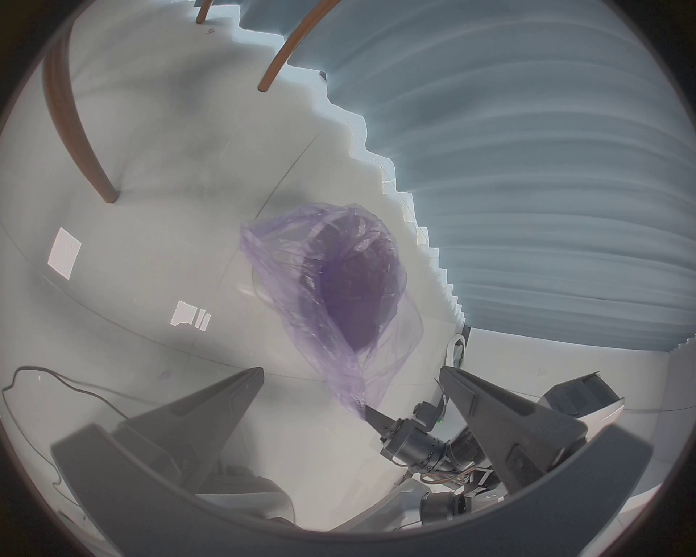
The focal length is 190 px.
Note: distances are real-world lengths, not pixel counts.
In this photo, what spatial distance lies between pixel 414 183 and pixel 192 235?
70.9 centimetres

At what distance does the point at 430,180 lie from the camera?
1.952ft

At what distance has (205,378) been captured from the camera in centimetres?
32.0

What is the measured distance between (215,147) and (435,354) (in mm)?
1629

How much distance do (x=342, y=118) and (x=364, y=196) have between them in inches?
11.39

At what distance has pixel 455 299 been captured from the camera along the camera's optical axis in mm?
1462

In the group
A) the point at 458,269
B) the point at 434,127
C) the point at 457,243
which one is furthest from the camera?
the point at 458,269

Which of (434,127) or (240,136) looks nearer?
(240,136)

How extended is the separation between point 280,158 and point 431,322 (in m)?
1.174

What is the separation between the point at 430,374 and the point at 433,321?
484 mm

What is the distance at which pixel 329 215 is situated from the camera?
0.231 metres

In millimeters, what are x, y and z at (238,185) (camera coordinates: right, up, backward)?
(-235, 203, -345)

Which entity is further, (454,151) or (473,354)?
(473,354)

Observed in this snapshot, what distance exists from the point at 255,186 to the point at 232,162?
7.5 cm

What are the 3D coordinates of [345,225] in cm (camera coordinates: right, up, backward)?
(-0.2, 7.4, -25.7)

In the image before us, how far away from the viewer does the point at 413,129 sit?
42.9 cm

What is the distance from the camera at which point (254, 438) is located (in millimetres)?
394

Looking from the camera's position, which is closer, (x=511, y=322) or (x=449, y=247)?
(x=449, y=247)

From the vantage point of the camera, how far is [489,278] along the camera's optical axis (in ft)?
3.173

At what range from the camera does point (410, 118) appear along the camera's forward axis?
0.424 meters

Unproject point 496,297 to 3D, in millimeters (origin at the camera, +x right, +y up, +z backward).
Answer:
(1030, -130, -1086)

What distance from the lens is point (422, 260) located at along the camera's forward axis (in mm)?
970

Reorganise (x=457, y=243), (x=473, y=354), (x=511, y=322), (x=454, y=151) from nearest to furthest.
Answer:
(x=454, y=151), (x=457, y=243), (x=511, y=322), (x=473, y=354)
